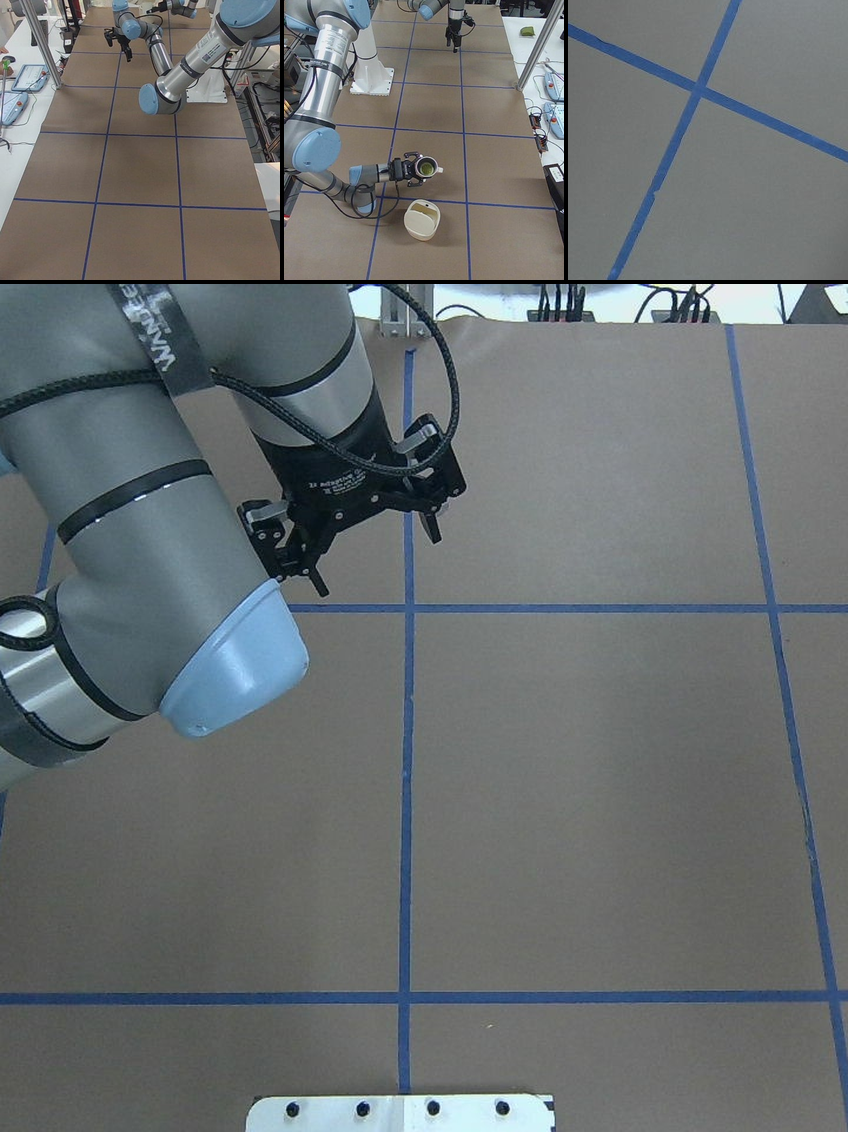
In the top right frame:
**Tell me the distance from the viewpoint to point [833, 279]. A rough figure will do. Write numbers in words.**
four hundred fifty-seven millimetres

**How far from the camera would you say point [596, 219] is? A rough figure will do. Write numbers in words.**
three hundred eighty-nine millimetres

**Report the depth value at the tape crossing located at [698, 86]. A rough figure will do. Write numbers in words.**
three hundred ninety-three millimetres

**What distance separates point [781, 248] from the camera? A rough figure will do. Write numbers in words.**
four hundred thirty-eight millimetres

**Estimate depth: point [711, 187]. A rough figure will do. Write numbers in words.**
four hundred eleven millimetres

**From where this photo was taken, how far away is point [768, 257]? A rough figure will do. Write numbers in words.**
four hundred thirty-six millimetres

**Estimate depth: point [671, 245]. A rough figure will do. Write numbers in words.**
four hundred ten millimetres

